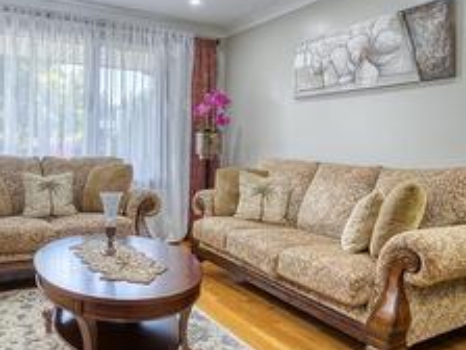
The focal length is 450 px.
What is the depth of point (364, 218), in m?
2.59
